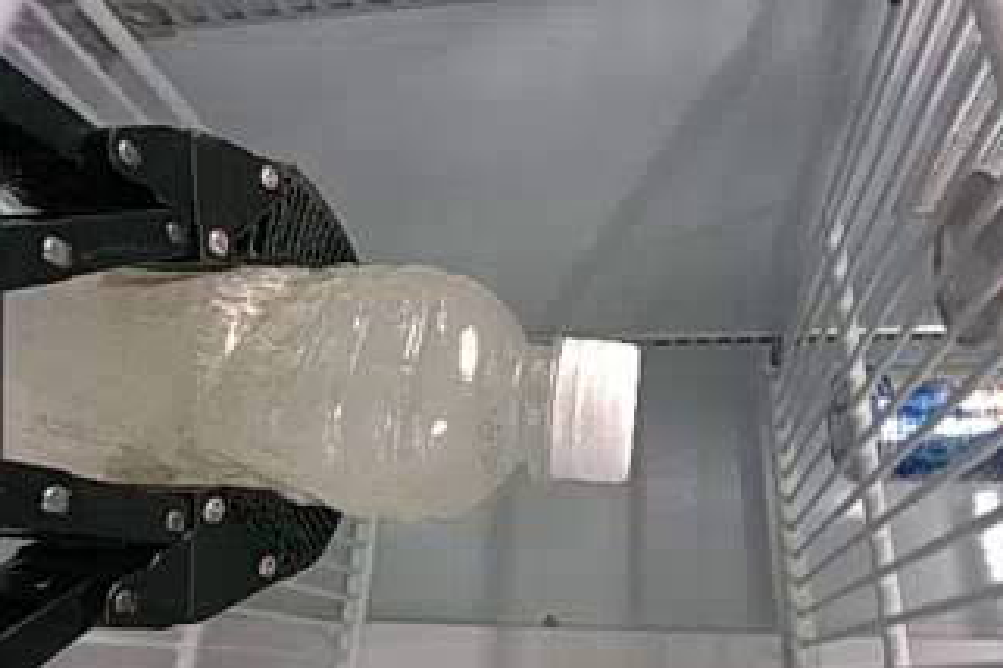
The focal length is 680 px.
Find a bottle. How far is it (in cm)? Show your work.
Pixel: (429, 388)
Edge pixels: (315, 499), (326, 272)
Size in pixels = √((326 − 315)² + (499 − 272)²) = 227 px
Actual size ≈ 4.6 cm
Depth = focal length × actual size / size in pixels = 680 × 4.6 / 227 = 13.8 cm
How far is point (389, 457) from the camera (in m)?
0.13
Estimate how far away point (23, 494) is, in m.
0.09
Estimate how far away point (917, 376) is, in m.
0.21
